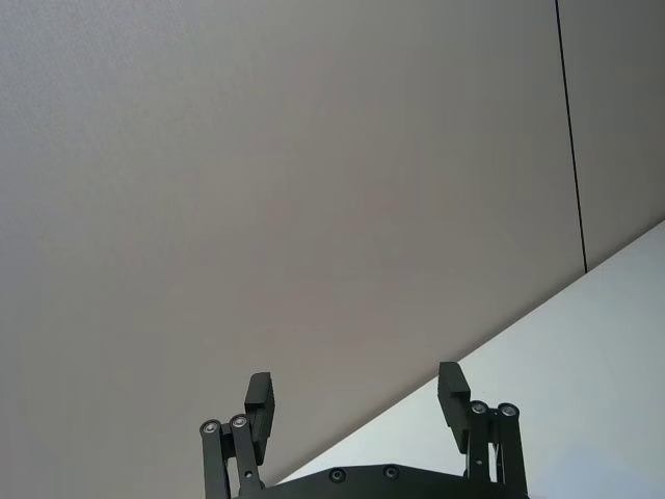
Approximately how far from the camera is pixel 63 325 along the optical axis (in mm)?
265

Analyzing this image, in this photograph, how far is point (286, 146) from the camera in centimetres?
32.5

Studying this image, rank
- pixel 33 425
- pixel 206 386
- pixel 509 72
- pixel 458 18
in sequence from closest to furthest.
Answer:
pixel 33 425 → pixel 206 386 → pixel 458 18 → pixel 509 72

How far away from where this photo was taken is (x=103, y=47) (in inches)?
10.09

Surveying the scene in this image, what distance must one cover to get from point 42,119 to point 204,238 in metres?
0.122

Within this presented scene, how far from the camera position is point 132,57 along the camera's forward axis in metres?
0.265

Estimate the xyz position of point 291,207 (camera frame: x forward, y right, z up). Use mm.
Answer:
(334, -35, 29)

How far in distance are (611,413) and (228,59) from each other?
16.14 inches

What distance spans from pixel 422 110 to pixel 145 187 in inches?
10.02

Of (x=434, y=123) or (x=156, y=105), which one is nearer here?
(x=156, y=105)

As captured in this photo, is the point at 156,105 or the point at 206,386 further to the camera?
the point at 206,386

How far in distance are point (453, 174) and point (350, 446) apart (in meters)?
0.281

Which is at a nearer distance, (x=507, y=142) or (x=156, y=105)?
(x=156, y=105)

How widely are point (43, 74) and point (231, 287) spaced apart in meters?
0.181

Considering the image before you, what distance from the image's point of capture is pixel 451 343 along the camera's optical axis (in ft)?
1.469

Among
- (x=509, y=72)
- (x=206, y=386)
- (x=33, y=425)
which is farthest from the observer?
(x=509, y=72)

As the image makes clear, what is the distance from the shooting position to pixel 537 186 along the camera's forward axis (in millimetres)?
486

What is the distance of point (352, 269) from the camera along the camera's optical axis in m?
0.372

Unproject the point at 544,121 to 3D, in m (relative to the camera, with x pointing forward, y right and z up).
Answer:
(0.477, 0.247, 0.143)

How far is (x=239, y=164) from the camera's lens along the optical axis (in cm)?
30.9

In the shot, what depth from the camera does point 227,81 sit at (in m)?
0.296

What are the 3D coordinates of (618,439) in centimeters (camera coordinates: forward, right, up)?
(30.8, 21.6, -14.9)

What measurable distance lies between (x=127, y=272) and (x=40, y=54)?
142 mm
